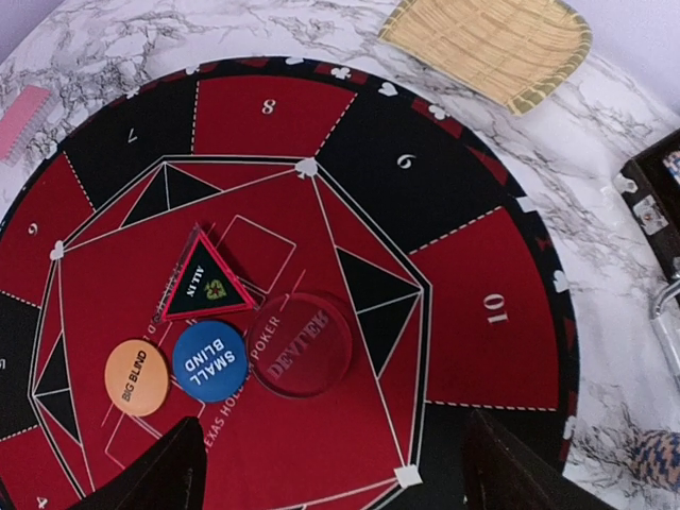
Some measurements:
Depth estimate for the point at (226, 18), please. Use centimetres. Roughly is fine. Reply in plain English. From where the picture was taken, the point at (226, 18) is about 31cm away.
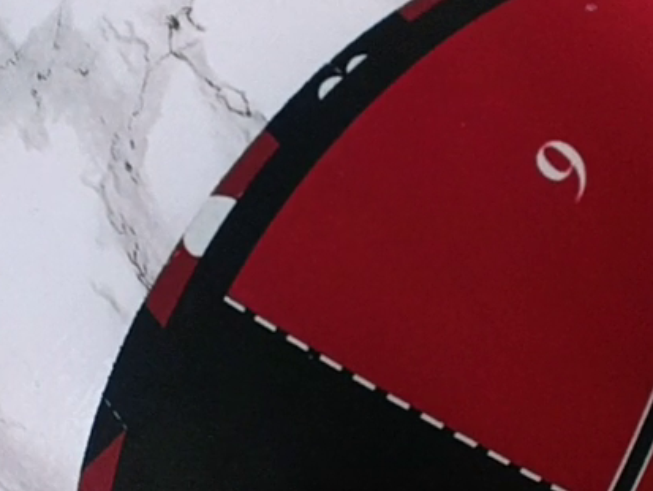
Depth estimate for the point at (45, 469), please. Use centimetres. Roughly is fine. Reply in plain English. From where the picture was taken, the point at (45, 469) is about 11cm away.
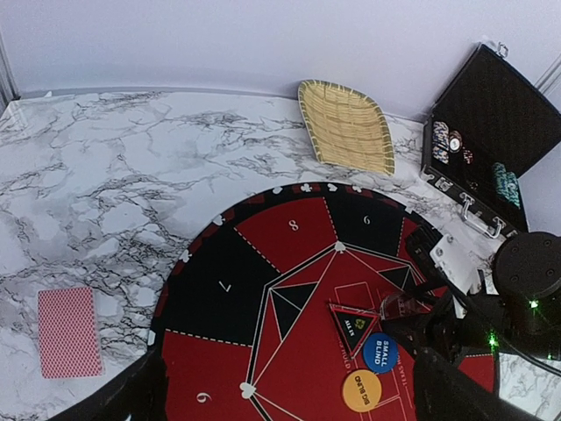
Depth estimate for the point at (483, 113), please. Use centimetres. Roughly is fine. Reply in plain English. From where the picture was taken, the point at (483, 113) is about 53cm away.
